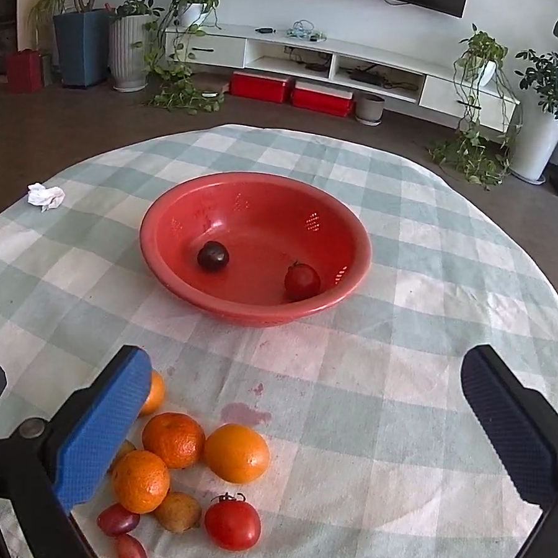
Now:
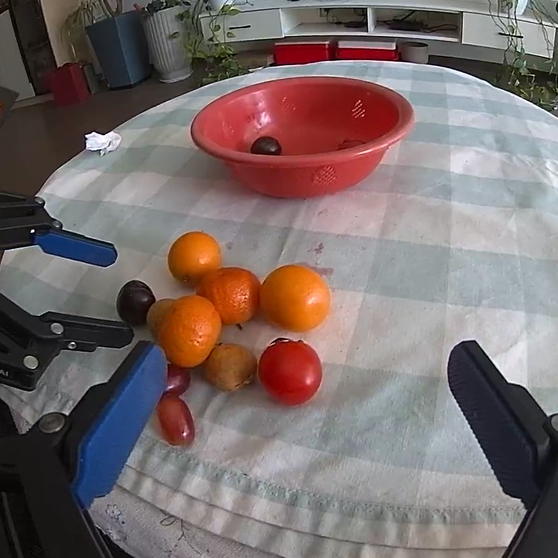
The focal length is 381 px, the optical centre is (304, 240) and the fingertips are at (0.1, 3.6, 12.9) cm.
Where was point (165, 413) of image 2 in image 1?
[122, 551]
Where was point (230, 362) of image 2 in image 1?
[179, 515]
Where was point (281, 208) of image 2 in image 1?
[223, 332]
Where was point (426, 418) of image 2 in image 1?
out of view
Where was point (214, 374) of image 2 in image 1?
[164, 519]
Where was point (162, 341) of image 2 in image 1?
[117, 494]
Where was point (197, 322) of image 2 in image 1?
[150, 484]
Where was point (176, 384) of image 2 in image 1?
[128, 523]
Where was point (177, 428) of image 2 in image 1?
out of view
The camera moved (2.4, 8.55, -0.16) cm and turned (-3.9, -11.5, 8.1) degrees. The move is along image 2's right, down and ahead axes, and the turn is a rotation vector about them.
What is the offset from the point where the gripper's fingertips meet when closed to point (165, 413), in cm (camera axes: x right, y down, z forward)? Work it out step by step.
Same point in image 1: (122, 551)
Lens distortion: too large to triangulate
Estimated depth ≈ 16.7 cm
Right of the camera ≈ -7.0 cm
Down from the camera ≈ 8.6 cm
Offset = (right, down, depth) - fingertips = (-7.0, 8.6, 16.7) - (0.1, 3.6, 12.9) = (-7.1, 5.0, 3.8) cm
Would the fingertips close on that exact spot? no
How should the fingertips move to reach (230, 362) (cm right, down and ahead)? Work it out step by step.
Same point in image 1: (179, 515)
Lens distortion: too large to triangulate
Estimated depth ≈ 18.4 cm
Right of the camera ≈ -3.8 cm
Down from the camera ≈ 6.2 cm
Offset = (right, down, depth) - fingertips = (-3.8, 6.2, 18.4) - (0.1, 3.6, 12.9) = (-3.9, 2.6, 5.5) cm
Would the fingertips close on that exact spot? no
